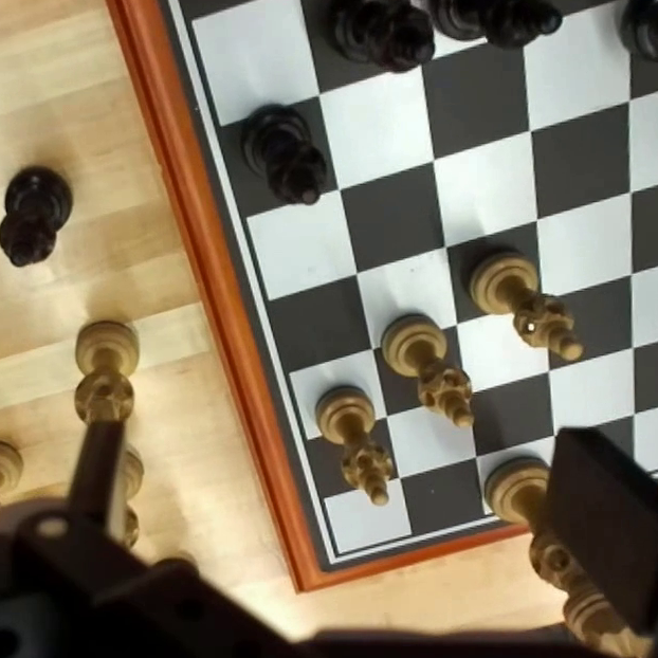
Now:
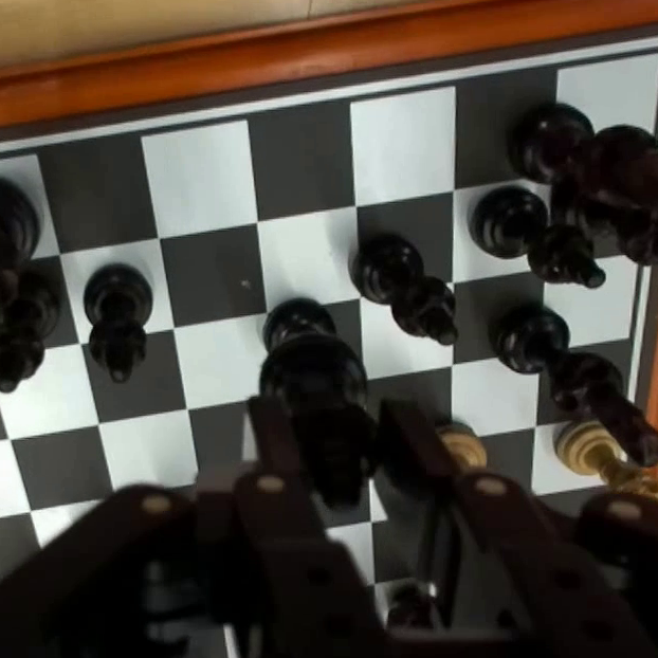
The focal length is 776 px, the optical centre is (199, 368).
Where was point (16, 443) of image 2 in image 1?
[344, 194]
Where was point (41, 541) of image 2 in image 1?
[367, 308]
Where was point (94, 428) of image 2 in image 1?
[428, 167]
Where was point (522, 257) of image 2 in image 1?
out of view
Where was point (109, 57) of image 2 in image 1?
out of view
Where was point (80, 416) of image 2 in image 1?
[414, 153]
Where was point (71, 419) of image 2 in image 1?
[404, 158]
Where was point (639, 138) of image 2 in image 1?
out of view
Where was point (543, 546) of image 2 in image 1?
on the gripper
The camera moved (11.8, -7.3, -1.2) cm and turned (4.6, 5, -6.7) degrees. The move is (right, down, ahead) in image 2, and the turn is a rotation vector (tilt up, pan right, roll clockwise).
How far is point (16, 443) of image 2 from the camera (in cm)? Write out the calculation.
In image 1: (344, 194)
Lens distortion: small
Corrected for the turn = (344, 194) rotated by (-4.6, -5, 6.7) degrees = (289, 274)
Parallax in x = 289 - 16 = 273 px
Pixels from centre = 289 - 199 = 90 px
Depth = (focal length · move right - pixels from centre · move ahead) / parallax = (776 · 11.8 - 90 · (-1.2)) / 273 = (9156.8 - (-108)) / 273 = 9264.8 / 273 = 33.9 cm
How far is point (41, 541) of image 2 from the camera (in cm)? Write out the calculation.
In image 1: (367, 308)
Lens distortion: small
Corrected for the turn = (367, 308) rotated by (-4.6, -5, 6.7) degrees = (299, 386)
Parallax in x = 299 - 41 = 258 px
Pixels from centre = 299 - 199 = 100 px
Depth = (focal length · move right - pixels from centre · move ahead) / parallax = (776 · 11.8 - 100 · (-1.2)) / 258 = (9156.8 - (-120)) / 258 = 9276.8 / 258 = 36.0 cm
